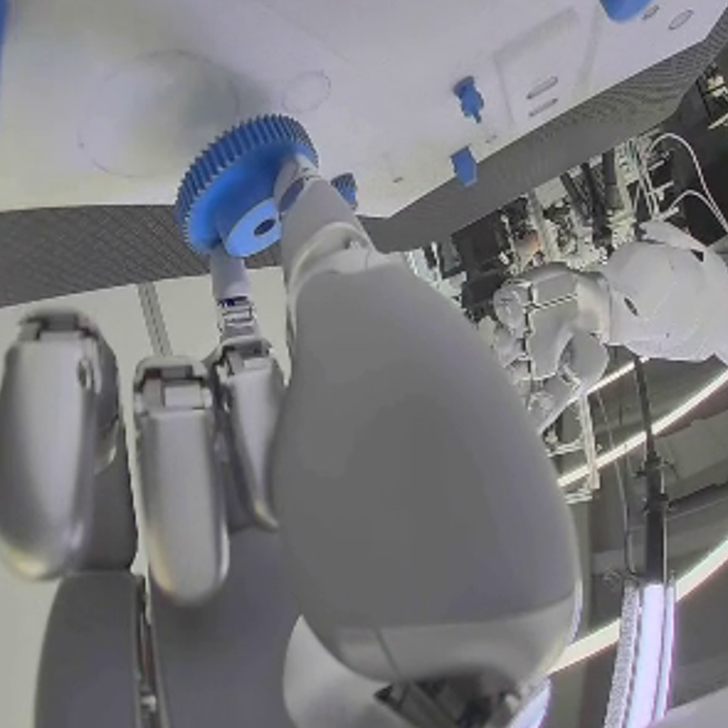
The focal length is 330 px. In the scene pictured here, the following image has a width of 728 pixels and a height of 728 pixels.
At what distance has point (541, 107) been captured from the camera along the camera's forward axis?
216 millimetres

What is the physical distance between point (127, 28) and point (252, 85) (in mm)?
56

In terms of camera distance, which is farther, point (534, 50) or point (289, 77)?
point (534, 50)

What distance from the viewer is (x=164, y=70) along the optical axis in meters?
0.08

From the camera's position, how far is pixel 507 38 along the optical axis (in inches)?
5.30

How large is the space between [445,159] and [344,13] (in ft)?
0.68

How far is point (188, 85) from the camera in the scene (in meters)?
0.09

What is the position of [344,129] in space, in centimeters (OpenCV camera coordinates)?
(-0.9, -10.7, 17.1)

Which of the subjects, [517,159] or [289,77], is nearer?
[289,77]

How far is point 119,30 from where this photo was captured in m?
0.06

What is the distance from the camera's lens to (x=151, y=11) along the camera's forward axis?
5.8cm

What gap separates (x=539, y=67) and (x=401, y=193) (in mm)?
180

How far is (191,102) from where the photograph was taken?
100 mm

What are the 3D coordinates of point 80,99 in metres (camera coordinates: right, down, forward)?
(-0.092, -0.068, 0.069)

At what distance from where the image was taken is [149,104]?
0.09 m

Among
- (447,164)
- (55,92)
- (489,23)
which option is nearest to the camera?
(55,92)

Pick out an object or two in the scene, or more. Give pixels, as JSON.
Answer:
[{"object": "gear", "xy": [243, 181]}]

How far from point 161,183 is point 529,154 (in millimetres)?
419
